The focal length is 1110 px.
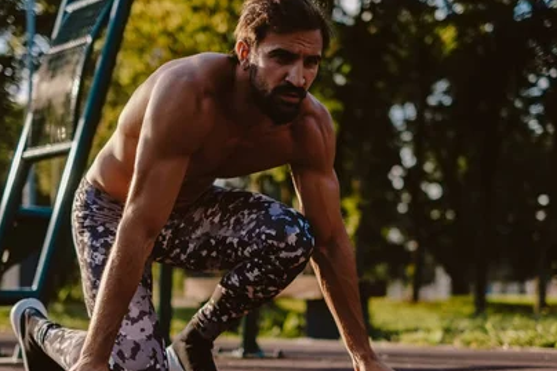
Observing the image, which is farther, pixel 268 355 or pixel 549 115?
pixel 549 115

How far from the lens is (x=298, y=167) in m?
4.58

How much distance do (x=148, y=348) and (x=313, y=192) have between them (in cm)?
92

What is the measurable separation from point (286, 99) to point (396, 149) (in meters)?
26.3

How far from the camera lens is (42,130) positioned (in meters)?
7.28

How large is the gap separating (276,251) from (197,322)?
55 centimetres

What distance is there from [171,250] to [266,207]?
499 mm

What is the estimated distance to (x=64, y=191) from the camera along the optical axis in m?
6.54

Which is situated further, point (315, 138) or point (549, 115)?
point (549, 115)

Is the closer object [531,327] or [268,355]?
[268,355]

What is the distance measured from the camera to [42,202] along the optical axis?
33.5 m

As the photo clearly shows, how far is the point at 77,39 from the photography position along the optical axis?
7039 millimetres

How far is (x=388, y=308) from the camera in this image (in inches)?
1036

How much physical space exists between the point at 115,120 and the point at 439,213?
1917 cm

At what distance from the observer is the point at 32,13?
610 inches

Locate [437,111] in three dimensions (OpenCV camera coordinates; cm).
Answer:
(386, -180, 2688)

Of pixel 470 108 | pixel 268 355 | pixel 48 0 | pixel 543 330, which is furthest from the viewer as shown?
pixel 470 108

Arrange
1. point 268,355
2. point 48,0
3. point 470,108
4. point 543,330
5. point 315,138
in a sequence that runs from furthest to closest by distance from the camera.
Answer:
1. point 470,108
2. point 48,0
3. point 543,330
4. point 268,355
5. point 315,138

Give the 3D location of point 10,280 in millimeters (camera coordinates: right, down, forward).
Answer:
(-3629, 1287, 14973)

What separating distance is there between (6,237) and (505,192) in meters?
33.2

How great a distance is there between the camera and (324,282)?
14.9 ft

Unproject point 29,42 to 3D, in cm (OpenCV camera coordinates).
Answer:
(-346, -199, 1544)

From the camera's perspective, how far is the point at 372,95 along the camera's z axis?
16918mm
